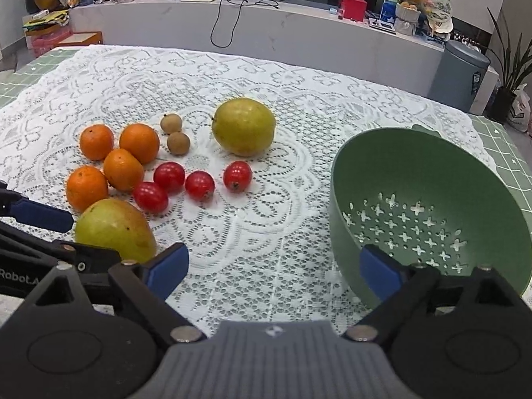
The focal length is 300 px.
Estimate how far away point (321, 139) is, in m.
0.386
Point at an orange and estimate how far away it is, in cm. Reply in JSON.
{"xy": [87, 187], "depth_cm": 24.0}
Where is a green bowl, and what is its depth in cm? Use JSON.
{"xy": [407, 193], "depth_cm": 30.7}
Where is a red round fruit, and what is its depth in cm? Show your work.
Position in the image: (169, 175)
Endpoints: (158, 166), (183, 186)
Size in the image = sqrt((183 - 158)^2 + (186 - 166)^2) = 32 px
Actual size ≈ 3.1 cm
Distance from the camera = focal length * actual size / size in the image = 300 * 3.1 / 32 = 29.1 cm
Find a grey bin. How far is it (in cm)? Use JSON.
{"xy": [463, 66], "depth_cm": 113.4}
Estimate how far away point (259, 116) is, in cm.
31.2
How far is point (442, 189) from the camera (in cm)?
28.7
